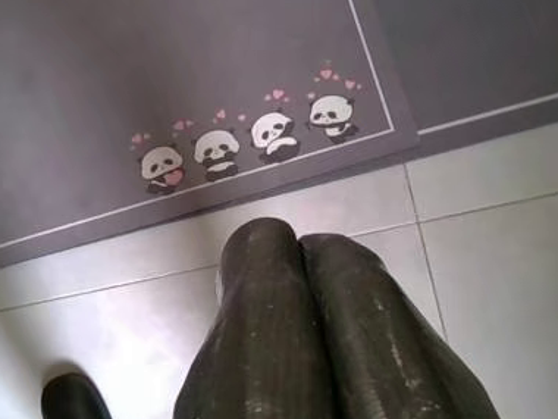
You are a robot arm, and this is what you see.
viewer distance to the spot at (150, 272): 63.8 cm
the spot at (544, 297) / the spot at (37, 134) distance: 57.5 cm
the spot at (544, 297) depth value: 60.8 cm
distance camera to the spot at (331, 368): 6.6 cm
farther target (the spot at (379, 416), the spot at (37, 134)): the spot at (37, 134)
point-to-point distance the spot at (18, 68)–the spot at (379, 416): 72.7 cm
